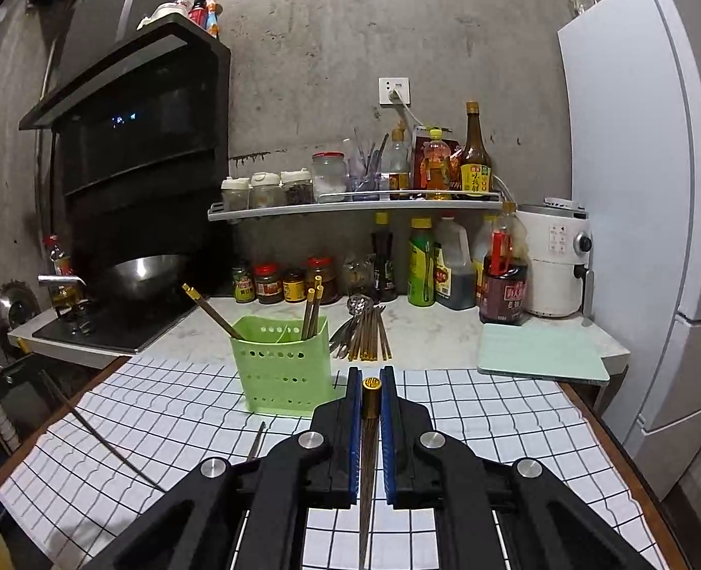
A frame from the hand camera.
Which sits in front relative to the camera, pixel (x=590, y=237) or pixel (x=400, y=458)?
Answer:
Closer: pixel (x=400, y=458)
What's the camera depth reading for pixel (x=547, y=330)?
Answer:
Close to 62.0 cm.
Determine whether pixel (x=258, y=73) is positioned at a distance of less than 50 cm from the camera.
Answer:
No.
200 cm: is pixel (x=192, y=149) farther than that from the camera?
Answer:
No.
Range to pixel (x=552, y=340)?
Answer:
Roughly 58.1 cm from the viewpoint.
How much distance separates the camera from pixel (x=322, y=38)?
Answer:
73.8 cm.
